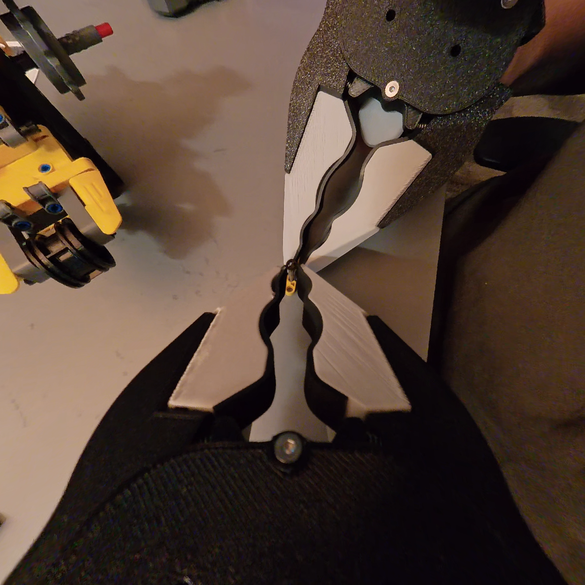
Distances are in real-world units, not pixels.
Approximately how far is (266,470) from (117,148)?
273mm

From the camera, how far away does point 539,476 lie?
0.126 m

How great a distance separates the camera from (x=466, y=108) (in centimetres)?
10.6

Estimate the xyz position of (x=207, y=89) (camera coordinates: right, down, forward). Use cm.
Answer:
(-8.0, -19.0, 23.0)

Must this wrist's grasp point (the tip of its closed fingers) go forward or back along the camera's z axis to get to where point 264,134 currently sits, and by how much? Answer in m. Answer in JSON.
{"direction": "forward", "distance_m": 0.066}

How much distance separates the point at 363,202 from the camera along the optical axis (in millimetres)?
134

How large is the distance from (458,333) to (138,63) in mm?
368

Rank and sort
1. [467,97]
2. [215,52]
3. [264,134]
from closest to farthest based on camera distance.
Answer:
1. [467,97]
2. [264,134]
3. [215,52]

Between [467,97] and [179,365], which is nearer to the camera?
[179,365]

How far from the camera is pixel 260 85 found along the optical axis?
0.758ft

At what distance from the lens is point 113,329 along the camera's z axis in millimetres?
176

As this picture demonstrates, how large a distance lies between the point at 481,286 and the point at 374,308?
0.071 m

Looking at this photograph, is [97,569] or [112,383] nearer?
[97,569]

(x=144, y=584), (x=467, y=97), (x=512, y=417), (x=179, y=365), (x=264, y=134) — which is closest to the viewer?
(x=144, y=584)

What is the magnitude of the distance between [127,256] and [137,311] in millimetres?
45

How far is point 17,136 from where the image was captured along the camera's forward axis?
0.113 m

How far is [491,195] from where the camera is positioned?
0.197 metres

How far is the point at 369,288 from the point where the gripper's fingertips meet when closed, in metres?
0.067

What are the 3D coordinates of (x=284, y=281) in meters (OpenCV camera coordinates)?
(-0.004, -0.006, 0.128)

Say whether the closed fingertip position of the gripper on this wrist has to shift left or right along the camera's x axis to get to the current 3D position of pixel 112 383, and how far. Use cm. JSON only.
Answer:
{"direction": "left", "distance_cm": 12.3}

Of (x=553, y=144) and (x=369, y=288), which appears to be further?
(x=553, y=144)

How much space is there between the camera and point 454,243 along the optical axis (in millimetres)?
196

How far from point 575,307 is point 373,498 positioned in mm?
158

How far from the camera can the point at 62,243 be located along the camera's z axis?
0.116 m

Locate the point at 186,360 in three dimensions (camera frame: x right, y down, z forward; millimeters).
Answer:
(-33, 21, 76)

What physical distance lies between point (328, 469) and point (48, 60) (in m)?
0.207

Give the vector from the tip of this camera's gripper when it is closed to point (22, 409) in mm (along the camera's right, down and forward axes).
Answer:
(-179, 92, 11)
